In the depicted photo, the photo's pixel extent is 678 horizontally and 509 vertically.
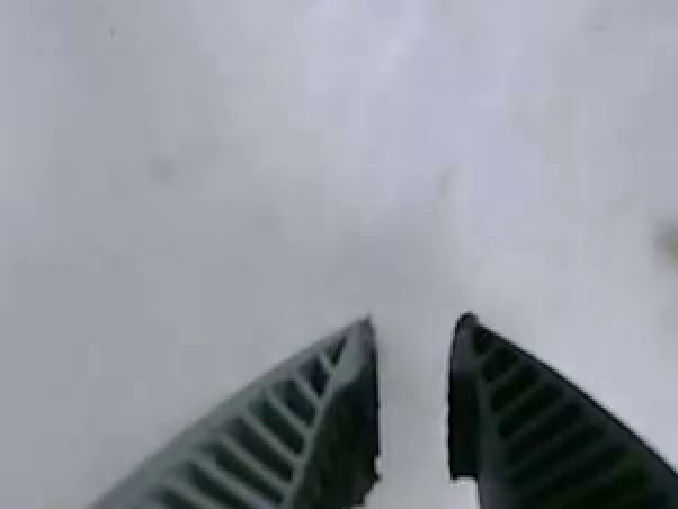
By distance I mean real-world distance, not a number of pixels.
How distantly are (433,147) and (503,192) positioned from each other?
1.4 centimetres

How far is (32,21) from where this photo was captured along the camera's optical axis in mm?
193

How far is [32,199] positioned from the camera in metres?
0.188

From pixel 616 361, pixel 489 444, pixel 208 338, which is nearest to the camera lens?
pixel 489 444

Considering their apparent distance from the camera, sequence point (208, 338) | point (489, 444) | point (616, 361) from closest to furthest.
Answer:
point (489, 444) → point (616, 361) → point (208, 338)

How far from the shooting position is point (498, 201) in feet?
0.531

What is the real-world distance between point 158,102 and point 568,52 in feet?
0.239

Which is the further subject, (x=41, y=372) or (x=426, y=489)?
(x=41, y=372)

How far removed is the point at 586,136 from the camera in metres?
0.158

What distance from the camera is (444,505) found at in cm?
15.9

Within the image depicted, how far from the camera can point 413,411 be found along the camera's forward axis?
0.533 ft

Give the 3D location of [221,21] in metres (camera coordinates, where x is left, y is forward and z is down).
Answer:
(0.021, 0.181, -0.041)

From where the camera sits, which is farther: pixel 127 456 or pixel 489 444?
pixel 127 456

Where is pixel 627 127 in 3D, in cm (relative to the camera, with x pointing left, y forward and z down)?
(-4.5, 15.6, -2.0)

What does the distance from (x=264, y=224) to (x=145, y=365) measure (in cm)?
3.1

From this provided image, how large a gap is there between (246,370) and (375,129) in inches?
1.77

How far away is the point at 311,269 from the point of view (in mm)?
170

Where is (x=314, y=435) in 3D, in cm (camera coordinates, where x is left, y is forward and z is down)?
(0.2, 11.0, 1.9)

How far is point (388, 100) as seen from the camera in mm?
169

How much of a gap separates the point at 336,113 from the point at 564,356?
2.18 inches

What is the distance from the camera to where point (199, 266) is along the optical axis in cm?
17.7

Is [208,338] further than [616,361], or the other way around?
[208,338]
